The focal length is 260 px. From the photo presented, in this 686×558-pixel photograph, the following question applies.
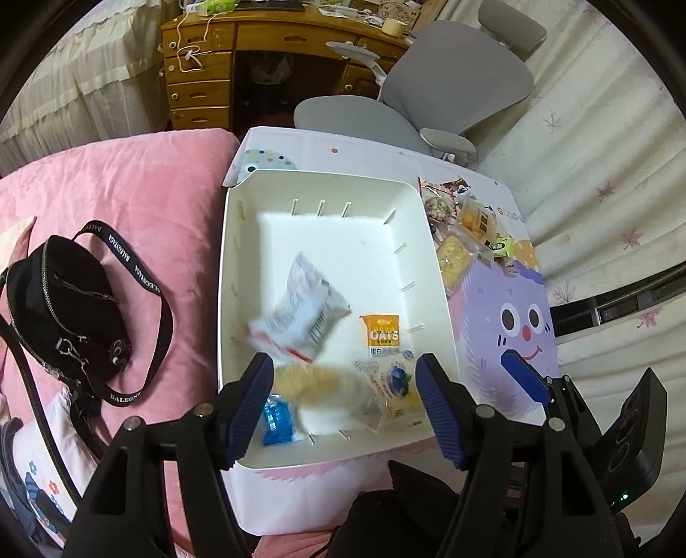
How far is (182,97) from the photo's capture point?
81.9 centimetres

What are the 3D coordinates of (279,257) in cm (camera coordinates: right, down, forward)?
(-8.3, -4.4, 34.4)

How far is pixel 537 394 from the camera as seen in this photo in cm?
15.9

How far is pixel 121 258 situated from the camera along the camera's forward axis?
0.383 metres

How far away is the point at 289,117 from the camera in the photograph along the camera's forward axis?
4.443ft

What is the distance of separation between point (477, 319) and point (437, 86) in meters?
0.782

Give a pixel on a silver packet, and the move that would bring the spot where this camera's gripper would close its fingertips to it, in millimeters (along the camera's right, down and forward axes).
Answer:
[309, 309], offset (-35, -15, 154)

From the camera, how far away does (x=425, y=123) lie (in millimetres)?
763

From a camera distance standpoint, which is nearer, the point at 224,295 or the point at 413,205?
the point at 224,295

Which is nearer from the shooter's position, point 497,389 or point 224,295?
point 224,295

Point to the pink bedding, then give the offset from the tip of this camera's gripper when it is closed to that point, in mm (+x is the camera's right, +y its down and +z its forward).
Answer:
(150,193), offset (-416, -247, 303)

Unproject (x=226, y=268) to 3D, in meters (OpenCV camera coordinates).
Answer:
(-0.117, -0.022, 0.249)

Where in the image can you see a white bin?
(231, 257)

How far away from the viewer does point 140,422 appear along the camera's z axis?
0.212 ft

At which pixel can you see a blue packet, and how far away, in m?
(276,421), 0.255 m

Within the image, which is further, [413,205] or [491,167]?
[491,167]

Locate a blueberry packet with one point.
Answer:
[395,386]

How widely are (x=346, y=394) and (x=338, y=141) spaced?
1.443ft

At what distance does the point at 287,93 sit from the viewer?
4.090 feet

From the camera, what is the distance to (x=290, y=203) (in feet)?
1.126

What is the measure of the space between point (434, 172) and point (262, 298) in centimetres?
43.3

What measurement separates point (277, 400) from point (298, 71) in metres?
1.625

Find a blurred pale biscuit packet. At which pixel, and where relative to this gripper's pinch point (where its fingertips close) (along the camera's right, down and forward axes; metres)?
[317, 386], offset (-0.027, 0.073, 0.154)
